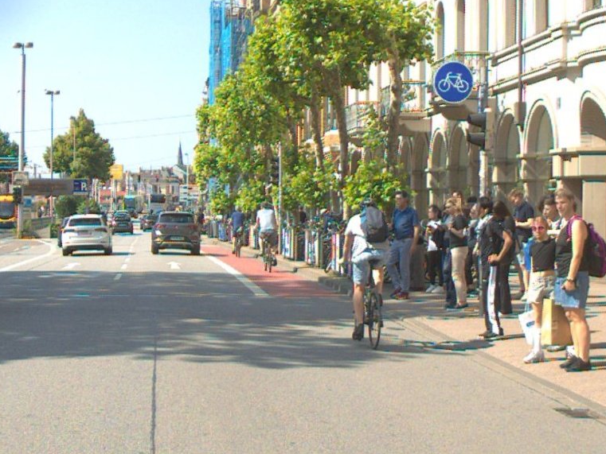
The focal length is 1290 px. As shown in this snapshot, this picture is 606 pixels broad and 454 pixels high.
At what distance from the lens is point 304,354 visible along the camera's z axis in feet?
46.8

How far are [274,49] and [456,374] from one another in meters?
24.6

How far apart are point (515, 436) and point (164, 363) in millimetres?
4398

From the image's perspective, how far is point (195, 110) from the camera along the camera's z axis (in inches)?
2691

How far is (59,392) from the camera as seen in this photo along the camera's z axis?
10591 millimetres

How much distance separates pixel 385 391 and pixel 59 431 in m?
3.61

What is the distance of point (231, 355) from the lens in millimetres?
13867

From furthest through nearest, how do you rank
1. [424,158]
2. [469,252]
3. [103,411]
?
[424,158] → [469,252] → [103,411]

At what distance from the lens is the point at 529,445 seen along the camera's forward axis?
9137 mm

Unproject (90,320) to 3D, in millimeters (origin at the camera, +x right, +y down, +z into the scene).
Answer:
(-2900, 1225, 17419)

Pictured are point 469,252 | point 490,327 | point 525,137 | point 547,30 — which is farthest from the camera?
point 525,137

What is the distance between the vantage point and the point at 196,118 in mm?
68825

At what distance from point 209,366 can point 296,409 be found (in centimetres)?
264

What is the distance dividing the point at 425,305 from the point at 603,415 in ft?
34.6

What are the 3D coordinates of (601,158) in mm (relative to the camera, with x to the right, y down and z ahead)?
(6380, -1408, 28280)

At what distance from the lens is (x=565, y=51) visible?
94.6 ft

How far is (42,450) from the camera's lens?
321 inches

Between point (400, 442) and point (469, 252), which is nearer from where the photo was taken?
point (400, 442)

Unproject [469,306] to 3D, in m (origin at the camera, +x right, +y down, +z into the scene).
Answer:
(2.63, 1.21, 20.79)

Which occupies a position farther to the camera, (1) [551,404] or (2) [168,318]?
(2) [168,318]

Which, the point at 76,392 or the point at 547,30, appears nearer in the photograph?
the point at 76,392

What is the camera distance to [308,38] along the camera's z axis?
30.4 meters

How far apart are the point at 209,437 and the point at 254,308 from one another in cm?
1172
